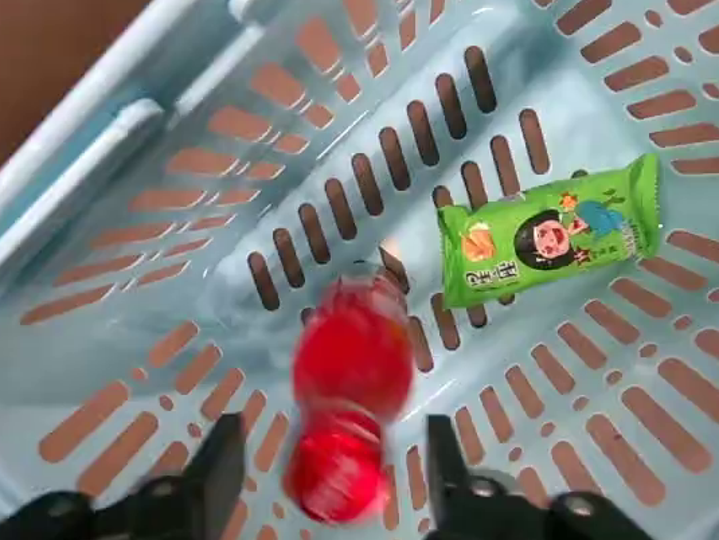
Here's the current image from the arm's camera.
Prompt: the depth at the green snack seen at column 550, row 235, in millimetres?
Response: Somewhere near 274 millimetres.

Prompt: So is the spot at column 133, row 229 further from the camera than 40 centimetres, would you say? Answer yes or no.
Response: no

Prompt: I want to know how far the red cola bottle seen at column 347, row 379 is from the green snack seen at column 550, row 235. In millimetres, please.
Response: 144 millimetres or so.

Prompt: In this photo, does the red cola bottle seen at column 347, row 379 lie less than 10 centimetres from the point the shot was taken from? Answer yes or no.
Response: no

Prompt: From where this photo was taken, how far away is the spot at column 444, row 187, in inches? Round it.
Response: Depth: 12 inches.

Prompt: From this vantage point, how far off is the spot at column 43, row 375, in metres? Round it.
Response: The camera is 0.20 metres from the spot at column 43, row 375.

